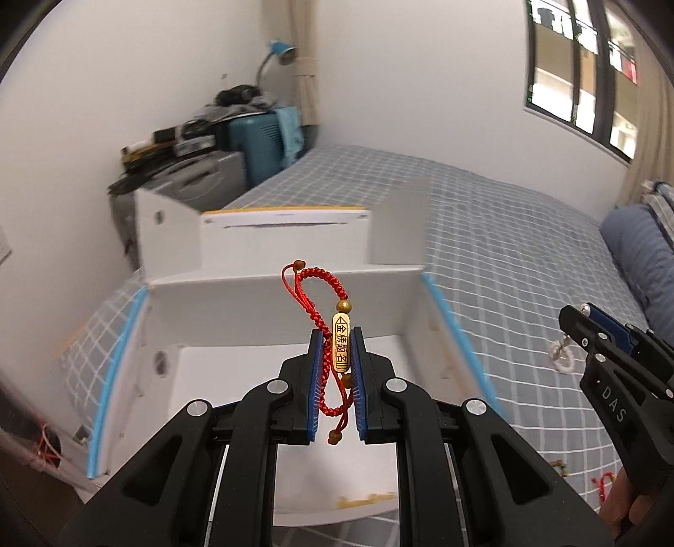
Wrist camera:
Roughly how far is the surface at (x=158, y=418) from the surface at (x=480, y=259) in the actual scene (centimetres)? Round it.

Roughly 69 cm in a straight line.

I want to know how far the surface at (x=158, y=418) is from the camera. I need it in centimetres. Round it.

The camera is 21 cm from the surface at (x=158, y=418).

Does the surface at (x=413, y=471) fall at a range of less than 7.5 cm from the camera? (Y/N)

Y

